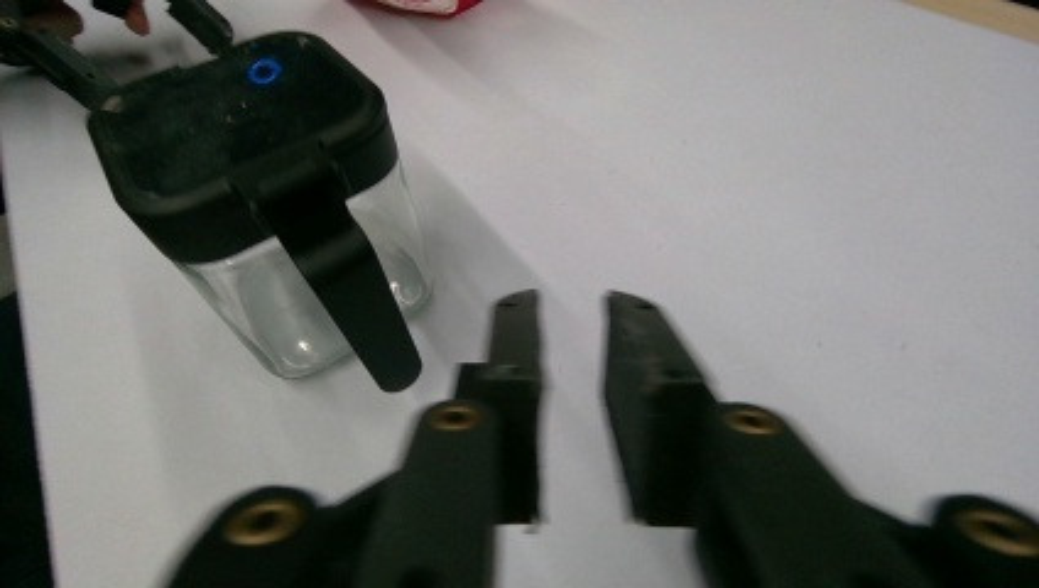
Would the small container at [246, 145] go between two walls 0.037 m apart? no
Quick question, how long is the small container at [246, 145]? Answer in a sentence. Taking its longest dimension, the small container at [246, 145] measures about 0.106 m.
